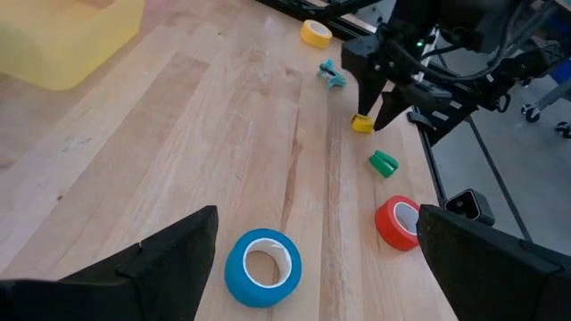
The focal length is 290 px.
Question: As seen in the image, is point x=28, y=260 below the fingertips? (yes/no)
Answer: Yes

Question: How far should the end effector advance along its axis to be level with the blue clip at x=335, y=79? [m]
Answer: 0.417 m

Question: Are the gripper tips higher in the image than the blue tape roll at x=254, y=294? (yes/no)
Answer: Yes

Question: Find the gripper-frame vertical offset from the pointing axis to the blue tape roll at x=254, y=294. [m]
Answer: 0.113 m down

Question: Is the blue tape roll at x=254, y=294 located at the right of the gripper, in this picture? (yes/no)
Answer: No

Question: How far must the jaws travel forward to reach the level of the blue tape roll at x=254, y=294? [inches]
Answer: 3.0 in

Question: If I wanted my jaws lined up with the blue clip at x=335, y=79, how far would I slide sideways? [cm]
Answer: 7.0 cm right

